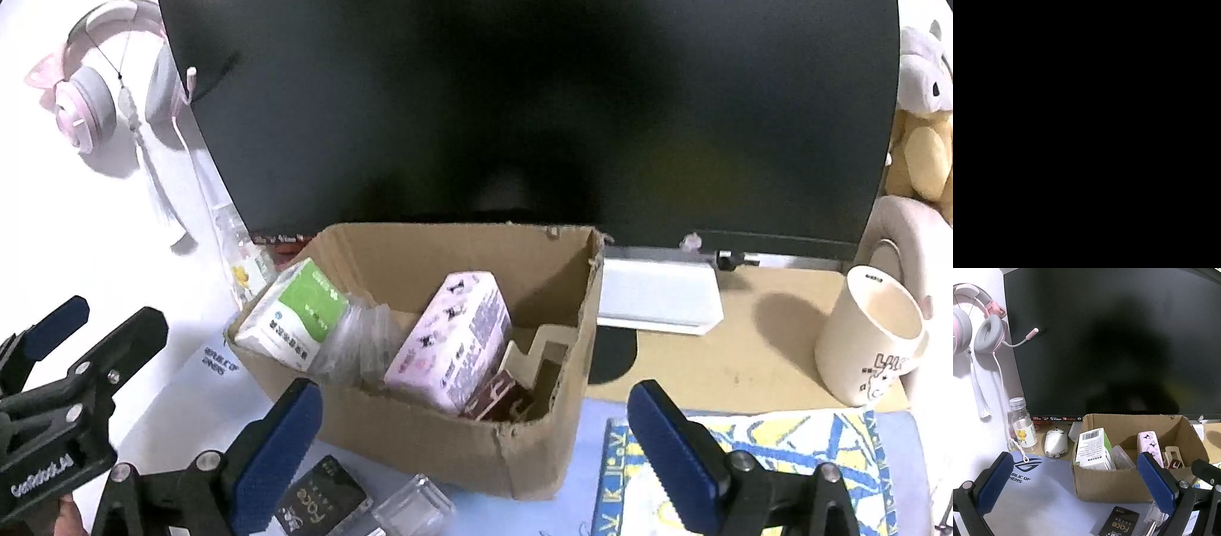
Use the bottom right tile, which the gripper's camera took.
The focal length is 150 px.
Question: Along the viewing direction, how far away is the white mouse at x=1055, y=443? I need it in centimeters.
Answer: 36.4

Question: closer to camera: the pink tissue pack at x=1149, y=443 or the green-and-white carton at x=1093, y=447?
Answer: green-and-white carton

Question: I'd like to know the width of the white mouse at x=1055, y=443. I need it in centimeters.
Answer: 6.0

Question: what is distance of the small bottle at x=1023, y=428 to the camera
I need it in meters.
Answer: 0.351

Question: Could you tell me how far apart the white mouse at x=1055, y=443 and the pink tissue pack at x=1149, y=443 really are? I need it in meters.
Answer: 0.222

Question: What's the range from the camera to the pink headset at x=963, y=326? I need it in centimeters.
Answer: 16.1

